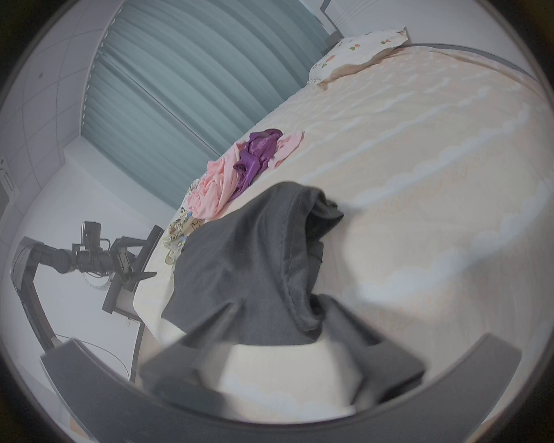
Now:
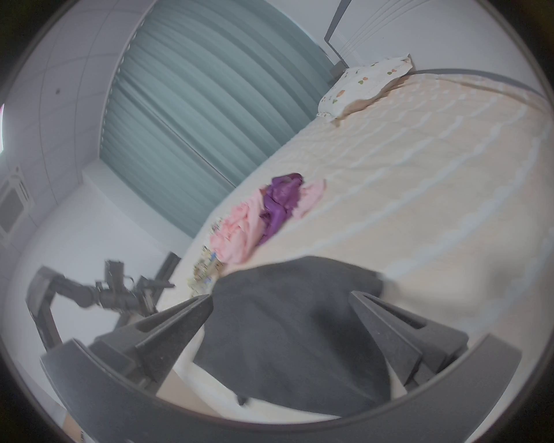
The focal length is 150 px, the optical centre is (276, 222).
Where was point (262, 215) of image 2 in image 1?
[236, 166]
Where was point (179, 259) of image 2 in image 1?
[163, 231]
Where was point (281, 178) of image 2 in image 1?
[259, 133]
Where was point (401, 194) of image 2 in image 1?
[376, 135]
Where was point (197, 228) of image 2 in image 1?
[181, 199]
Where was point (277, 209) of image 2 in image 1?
[252, 160]
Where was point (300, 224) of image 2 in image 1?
[274, 172]
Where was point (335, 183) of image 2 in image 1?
[312, 134]
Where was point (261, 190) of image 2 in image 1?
[239, 145]
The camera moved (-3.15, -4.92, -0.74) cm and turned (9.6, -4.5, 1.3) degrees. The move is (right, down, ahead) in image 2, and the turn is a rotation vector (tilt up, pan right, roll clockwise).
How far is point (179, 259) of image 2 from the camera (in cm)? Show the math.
Same point in image 1: (163, 231)
Lens distortion: too large to triangulate
Depth by eye ≈ 239.6 cm
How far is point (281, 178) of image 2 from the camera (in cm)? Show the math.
Same point in image 1: (259, 133)
Lens distortion: too large to triangulate
Depth by eye ≈ 39.1 cm
